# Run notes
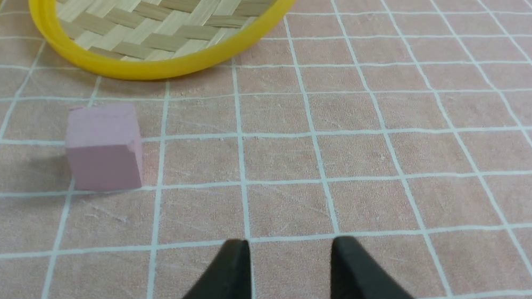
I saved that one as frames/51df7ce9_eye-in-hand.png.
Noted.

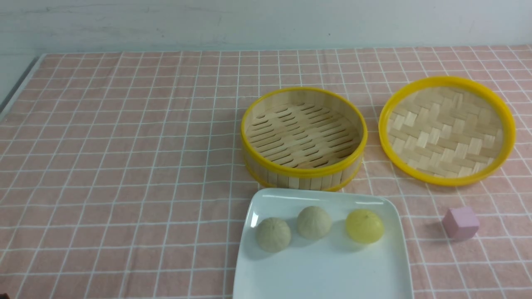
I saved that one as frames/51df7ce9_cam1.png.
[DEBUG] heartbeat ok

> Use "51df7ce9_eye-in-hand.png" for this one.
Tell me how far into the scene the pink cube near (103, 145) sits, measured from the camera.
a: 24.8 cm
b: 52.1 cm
a
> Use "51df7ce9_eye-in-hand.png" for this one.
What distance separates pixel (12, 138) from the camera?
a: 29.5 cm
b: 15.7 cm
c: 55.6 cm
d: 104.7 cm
a
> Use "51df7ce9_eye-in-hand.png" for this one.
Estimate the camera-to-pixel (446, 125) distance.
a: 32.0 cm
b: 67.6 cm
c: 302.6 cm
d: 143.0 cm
a
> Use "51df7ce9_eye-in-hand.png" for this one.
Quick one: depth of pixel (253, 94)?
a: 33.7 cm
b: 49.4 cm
a
